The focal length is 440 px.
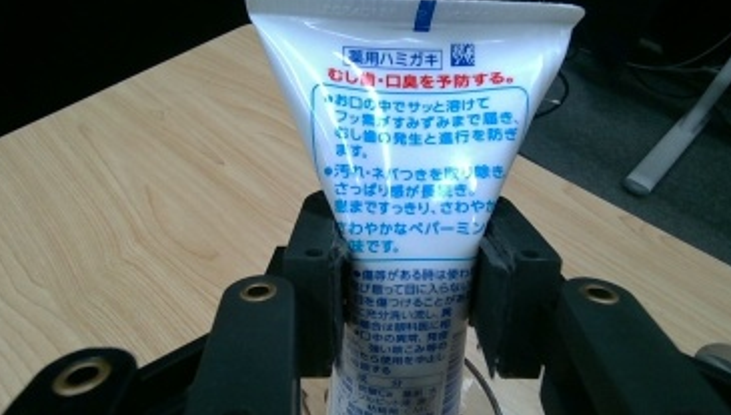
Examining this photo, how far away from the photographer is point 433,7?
0.079 m

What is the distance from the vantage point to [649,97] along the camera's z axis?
57.61 inches

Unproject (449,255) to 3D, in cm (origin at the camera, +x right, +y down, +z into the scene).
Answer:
(1.7, 1.0, 8.7)

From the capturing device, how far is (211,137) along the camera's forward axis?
0.386 meters

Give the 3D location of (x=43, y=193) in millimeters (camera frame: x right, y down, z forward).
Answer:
(-255, -11, 342)

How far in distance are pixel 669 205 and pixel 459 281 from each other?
134.2 cm

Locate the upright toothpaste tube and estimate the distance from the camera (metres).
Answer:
[415,157], 0.085 metres

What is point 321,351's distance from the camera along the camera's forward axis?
0.081 meters

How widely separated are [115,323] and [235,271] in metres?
0.079

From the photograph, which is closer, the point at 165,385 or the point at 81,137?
the point at 165,385

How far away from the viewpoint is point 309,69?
0.085 meters

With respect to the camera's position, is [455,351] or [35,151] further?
[35,151]

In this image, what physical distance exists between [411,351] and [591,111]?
1547mm

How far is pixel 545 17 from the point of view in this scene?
0.081 meters

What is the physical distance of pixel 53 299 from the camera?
0.927 ft

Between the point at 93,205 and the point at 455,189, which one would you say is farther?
the point at 93,205

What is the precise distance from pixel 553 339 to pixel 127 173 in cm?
36.6

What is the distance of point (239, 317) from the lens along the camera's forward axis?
0.067 meters
